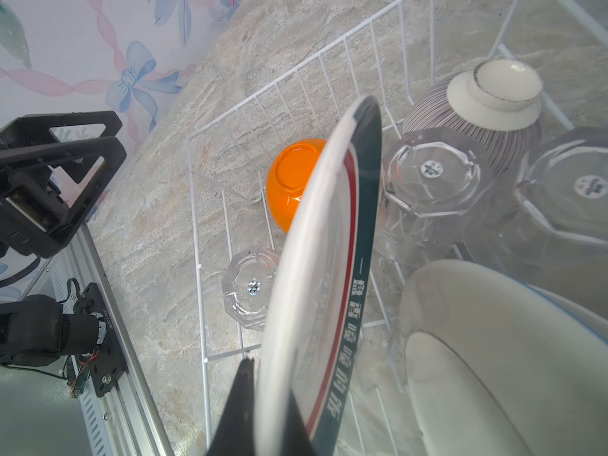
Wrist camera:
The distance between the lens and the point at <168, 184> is 0.46 metres.
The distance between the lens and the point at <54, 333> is 0.31 metres.
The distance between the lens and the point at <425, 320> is 0.18 metres.
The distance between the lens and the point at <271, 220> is 0.36 metres.
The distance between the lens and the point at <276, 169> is 0.29 metres.
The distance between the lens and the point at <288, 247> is 0.08 metres.
